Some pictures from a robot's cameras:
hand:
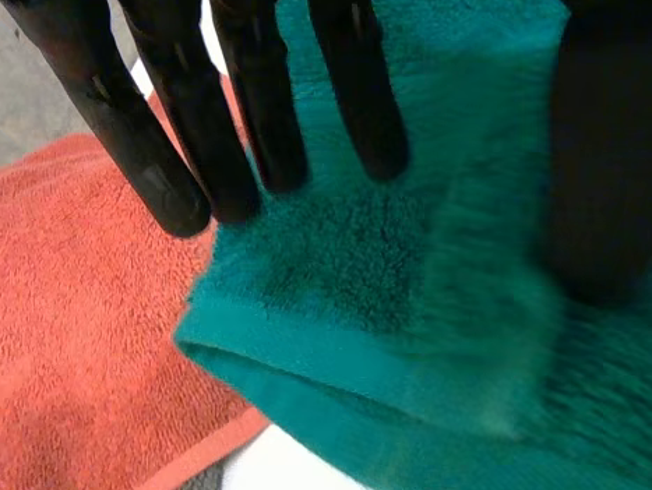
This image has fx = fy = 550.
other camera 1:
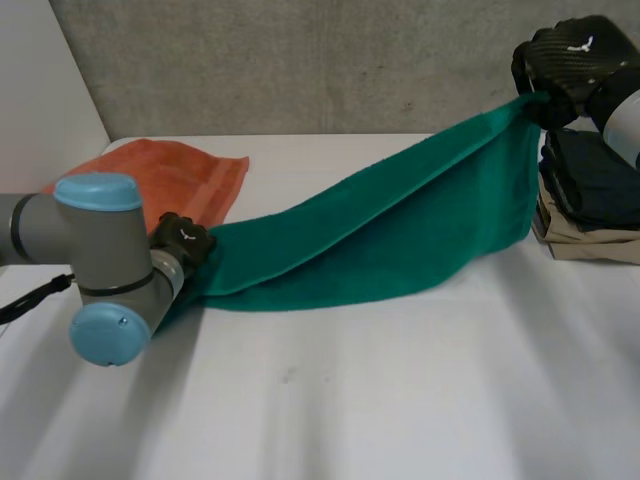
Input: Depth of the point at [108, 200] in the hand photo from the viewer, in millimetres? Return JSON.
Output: {"result_mm": 251}
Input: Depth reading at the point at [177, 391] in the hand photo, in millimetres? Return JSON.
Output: {"result_mm": 216}
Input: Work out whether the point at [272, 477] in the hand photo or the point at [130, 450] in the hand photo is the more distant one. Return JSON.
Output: {"result": "point at [130, 450] in the hand photo"}
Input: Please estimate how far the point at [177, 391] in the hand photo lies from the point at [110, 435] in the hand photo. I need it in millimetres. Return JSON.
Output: {"result_mm": 33}
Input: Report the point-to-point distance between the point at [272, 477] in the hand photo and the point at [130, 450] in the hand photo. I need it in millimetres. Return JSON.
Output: {"result_mm": 65}
